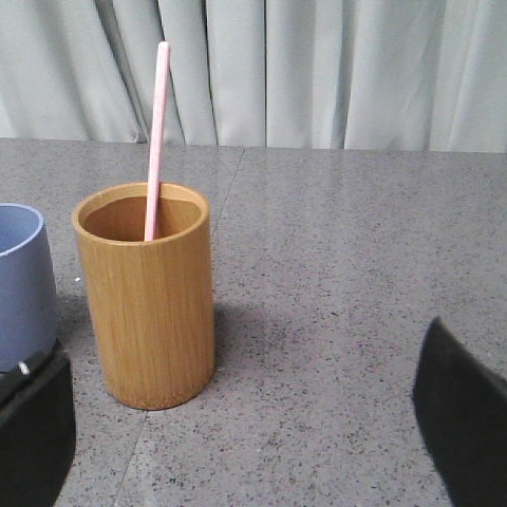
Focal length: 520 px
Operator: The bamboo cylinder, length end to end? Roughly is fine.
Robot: around 0.15 metres
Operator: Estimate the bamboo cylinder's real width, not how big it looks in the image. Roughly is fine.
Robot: around 0.08 metres
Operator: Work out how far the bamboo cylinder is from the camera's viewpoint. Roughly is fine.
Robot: around 0.29 metres
